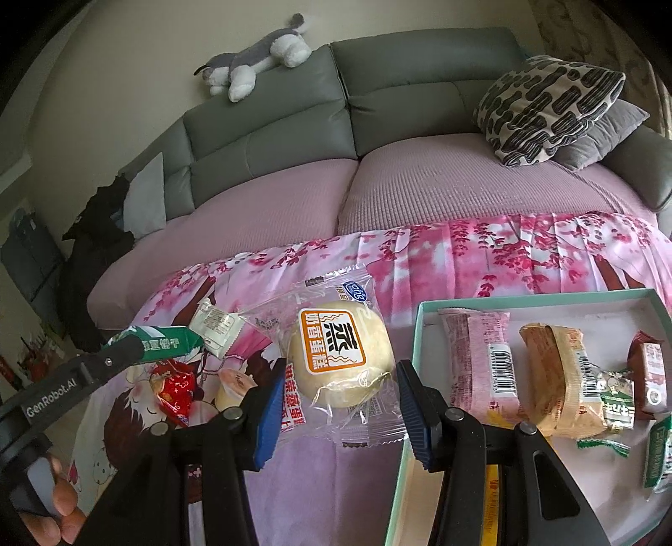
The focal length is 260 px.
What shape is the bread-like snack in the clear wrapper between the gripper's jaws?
Round
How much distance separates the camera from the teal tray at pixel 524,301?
~18.5 cm
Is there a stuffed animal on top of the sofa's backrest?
Yes, there is.
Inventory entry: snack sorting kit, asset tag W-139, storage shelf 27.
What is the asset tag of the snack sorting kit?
The asset tag of the snack sorting kit is W-139.
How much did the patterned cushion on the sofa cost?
The photo doesn't show what the cushion cost, so I can't tell.
